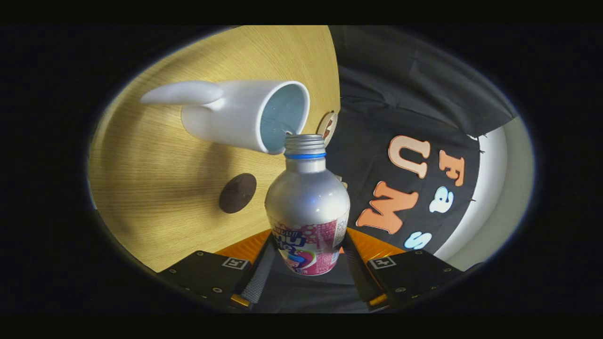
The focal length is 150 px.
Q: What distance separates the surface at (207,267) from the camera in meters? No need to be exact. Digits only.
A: 0.06
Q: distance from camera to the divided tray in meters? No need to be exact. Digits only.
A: No divided tray visible.
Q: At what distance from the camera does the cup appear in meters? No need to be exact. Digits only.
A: 0.08
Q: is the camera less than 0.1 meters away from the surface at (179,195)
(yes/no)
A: No.
